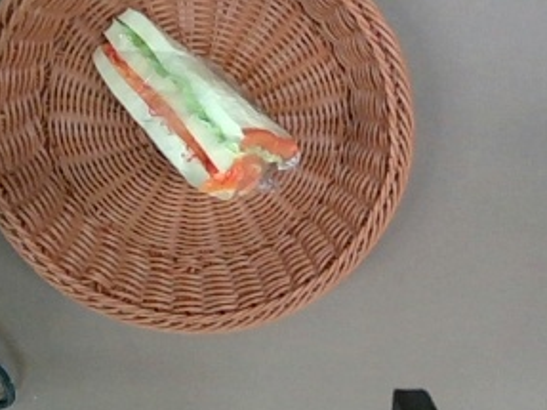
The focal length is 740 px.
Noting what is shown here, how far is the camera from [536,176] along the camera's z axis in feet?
1.860

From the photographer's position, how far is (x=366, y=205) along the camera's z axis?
1.714 feet

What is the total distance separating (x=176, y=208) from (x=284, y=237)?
8.3 centimetres

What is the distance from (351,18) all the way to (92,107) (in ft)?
0.636

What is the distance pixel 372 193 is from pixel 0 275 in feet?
0.968

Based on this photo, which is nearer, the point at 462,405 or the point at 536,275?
the point at 536,275

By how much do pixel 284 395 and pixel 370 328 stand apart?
0.093m

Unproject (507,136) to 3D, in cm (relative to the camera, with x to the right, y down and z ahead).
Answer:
(17.7, -5.2, 55.4)

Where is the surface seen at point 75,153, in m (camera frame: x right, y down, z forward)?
(-0.143, -0.038, 0.534)

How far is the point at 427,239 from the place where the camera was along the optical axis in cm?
58.4

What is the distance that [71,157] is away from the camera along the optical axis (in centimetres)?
53.5

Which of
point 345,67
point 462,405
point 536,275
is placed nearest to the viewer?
point 345,67

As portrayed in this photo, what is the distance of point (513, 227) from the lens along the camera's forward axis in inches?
22.94

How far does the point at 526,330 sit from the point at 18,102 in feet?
1.431

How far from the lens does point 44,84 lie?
20.31 inches

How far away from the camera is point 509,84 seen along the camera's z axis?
53.8 cm

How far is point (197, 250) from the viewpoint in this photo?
0.564 meters

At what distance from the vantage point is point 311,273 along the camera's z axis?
1.761 feet

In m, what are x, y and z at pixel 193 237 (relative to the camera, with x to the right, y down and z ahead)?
(-0.060, 0.023, 0.559)

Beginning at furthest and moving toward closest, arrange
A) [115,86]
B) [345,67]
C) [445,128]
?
[445,128], [345,67], [115,86]

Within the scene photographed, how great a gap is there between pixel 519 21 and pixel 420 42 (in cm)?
7.3

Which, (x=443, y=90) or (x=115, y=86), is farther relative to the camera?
(x=443, y=90)

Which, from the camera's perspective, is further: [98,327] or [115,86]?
[98,327]
